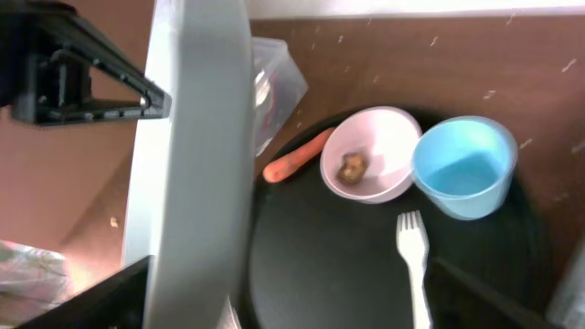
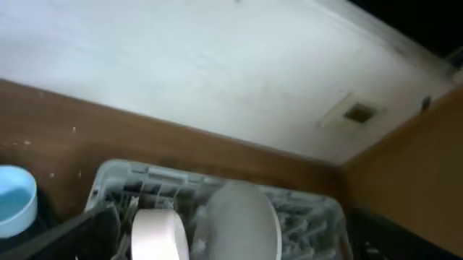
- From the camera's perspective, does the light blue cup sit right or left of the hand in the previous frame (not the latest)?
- Right.
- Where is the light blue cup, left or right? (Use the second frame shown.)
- Left.
